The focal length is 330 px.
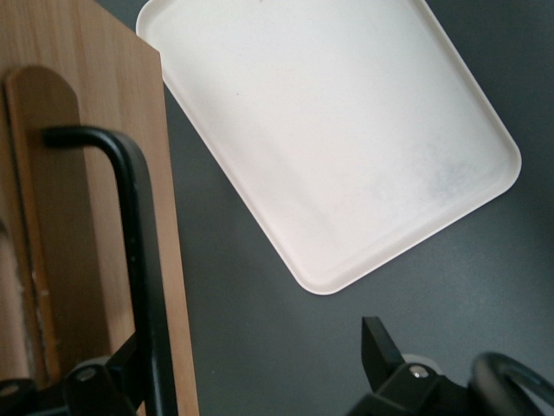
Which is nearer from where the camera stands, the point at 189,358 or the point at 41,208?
the point at 41,208

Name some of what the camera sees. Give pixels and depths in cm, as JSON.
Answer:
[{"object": "thin black bar handle", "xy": [143, 260], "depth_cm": 11.3}, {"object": "cream tray", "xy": [346, 130], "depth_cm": 36.0}]

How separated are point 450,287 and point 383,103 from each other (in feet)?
0.708

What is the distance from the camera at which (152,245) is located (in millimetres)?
118

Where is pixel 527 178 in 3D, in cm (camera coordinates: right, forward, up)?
(25.8, 34.6, 3.1)

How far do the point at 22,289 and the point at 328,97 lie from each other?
320mm

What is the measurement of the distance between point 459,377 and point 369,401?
1.267 ft

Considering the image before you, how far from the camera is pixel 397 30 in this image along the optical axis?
34.2 centimetres

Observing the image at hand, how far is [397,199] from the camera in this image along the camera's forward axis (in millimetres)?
363

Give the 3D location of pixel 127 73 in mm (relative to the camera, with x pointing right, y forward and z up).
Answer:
(-87, 188, 77)

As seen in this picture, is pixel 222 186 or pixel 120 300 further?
pixel 222 186

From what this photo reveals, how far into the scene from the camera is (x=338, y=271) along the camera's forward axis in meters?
0.380

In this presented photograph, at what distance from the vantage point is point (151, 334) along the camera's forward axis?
0.370 feet

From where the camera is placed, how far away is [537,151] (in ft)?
1.119

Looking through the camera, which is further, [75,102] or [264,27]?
[264,27]

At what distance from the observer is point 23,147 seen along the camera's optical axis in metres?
0.111

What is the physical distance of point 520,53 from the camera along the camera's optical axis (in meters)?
0.331

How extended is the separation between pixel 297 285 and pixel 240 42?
0.916 ft
